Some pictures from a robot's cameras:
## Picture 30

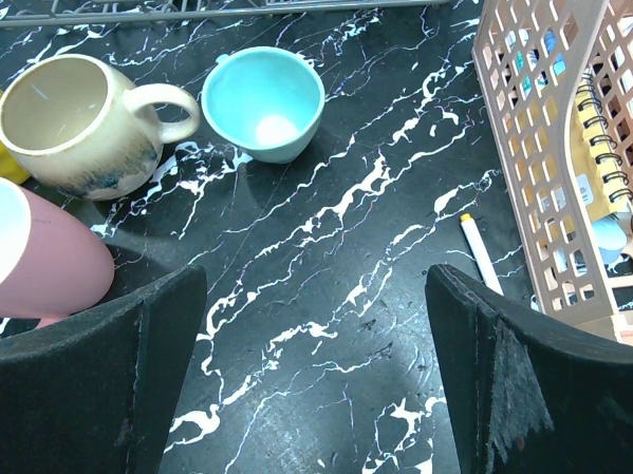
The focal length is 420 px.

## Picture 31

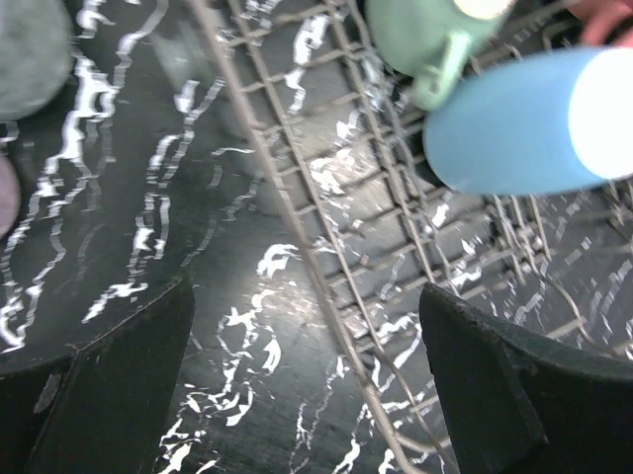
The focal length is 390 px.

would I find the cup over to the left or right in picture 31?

Right

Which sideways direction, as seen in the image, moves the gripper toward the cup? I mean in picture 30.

Left

